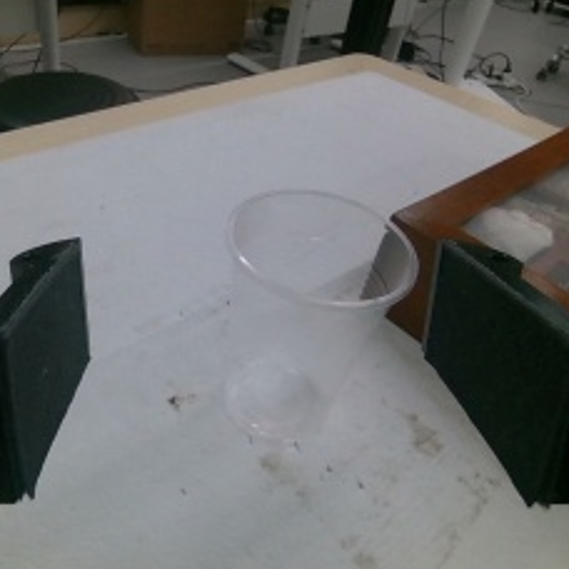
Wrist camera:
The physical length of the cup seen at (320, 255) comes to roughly 0.10m.
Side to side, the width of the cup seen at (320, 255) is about 0.06m.
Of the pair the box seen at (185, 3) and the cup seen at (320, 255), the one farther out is the box.
